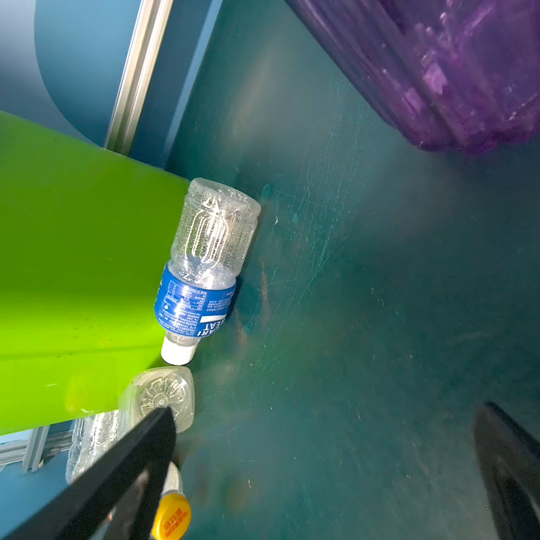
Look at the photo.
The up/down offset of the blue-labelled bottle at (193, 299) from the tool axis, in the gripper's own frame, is 2.4 inches down.
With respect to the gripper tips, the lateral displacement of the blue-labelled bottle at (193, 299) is 3.9 inches left.
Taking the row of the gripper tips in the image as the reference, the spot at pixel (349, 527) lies below it.
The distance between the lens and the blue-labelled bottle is 10.0 inches.
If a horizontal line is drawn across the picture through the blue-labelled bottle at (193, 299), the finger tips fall below it.
